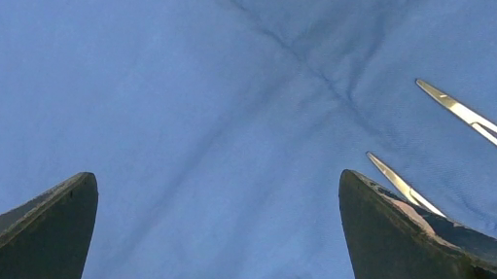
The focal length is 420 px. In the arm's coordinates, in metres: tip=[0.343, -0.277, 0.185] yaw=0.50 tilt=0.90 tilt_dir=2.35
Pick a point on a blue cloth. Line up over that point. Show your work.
Blue cloth: pixel (82, 38)
Where the gripper would land: (295, 146)
Error right in the picture ≈ -0.179 m
Error up in the picture ≈ 0.090 m
Picture right, in the arm's axes = (cos(yaw), sin(yaw)) = (cos(0.50), sin(0.50)) = (0.878, 0.479)
Picture up, in the arm's axes = (-sin(yaw), cos(yaw)) = (-0.479, 0.878)
Move = error right × picture right + error up × picture up = -0.179 × (0.878, 0.479) + 0.090 × (-0.479, 0.878) = (-0.200, -0.007) m
New position = tip + move = (0.343, -0.277) + (-0.200, -0.007) = (0.143, -0.284) m
Length of the move = √((-0.200)² + (-0.007)²) = 0.200 m
Lined up already (within 0.02 m)? 0.200 ≥ 0.02, so no
